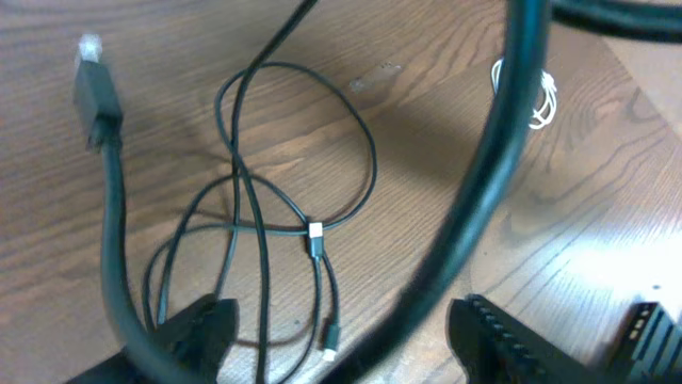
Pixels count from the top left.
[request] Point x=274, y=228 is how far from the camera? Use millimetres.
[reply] 313 millimetres
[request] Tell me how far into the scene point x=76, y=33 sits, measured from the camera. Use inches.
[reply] 11.9 inches
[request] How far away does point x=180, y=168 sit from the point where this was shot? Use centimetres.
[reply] 30.0 centimetres
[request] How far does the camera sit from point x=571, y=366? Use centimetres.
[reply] 6.0 centimetres
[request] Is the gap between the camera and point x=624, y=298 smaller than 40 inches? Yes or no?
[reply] yes
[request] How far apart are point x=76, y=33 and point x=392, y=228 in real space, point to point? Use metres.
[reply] 0.341 metres
